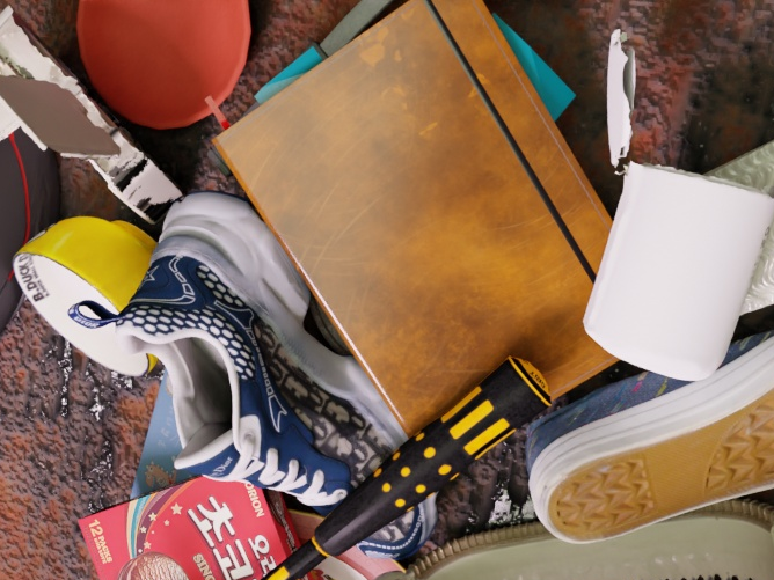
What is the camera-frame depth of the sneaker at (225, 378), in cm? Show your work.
Edge pixels: (169, 208), (413, 554)
Actual size across the view ≈ 25.9 cm
Size in pixels = √((413 − 169)² + (554 − 208)²) = 423 px
Focal length ≈ 1060 px
Depth = focal length × actual size / size in pixels = 1060 × 25.9 / 423 = 64.9 cm
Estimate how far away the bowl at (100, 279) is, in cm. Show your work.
Edge pixels: (119, 220), (119, 374)
Actual size across the view ≈ 10.4 cm
Size in pixels = 374 − 220 = 154 px
Depth = focal length × actual size / size in pixels = 1060 × 10.4 / 154 = 71.6 cm
